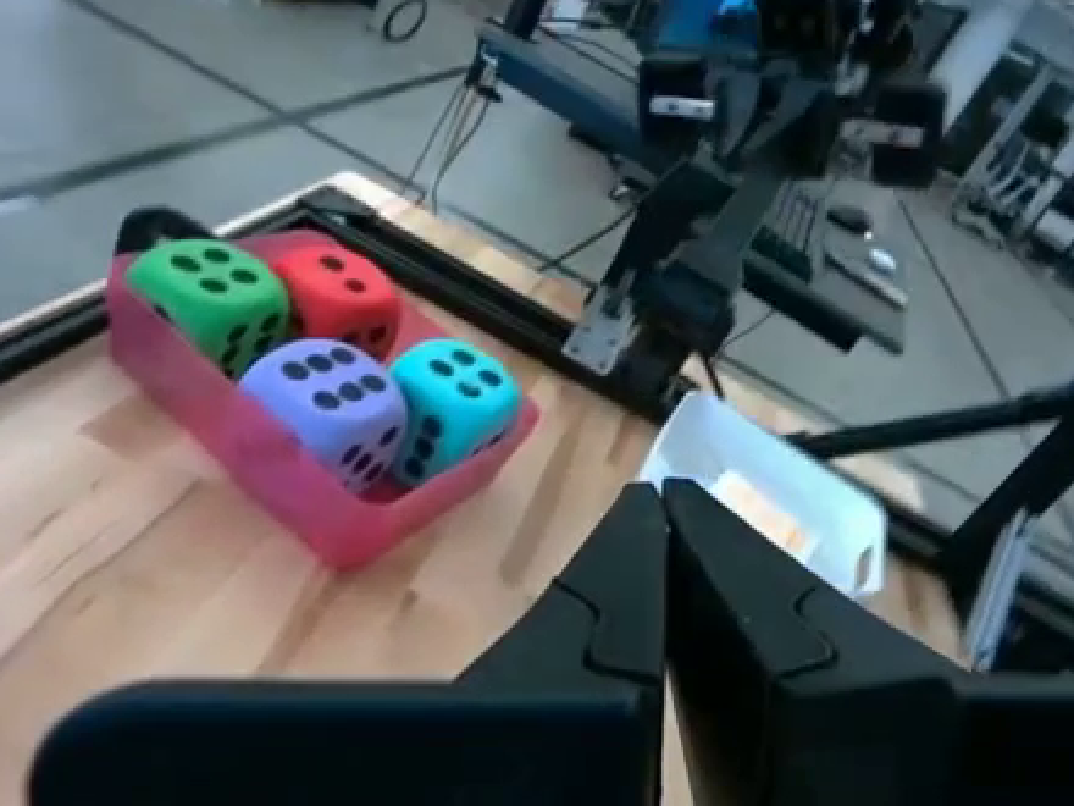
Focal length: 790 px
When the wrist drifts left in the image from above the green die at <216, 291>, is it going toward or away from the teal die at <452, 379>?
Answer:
away from
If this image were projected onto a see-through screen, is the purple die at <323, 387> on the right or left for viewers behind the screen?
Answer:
right
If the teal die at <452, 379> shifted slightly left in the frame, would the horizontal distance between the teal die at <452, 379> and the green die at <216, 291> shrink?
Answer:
yes
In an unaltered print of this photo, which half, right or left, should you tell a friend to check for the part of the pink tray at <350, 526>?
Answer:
left
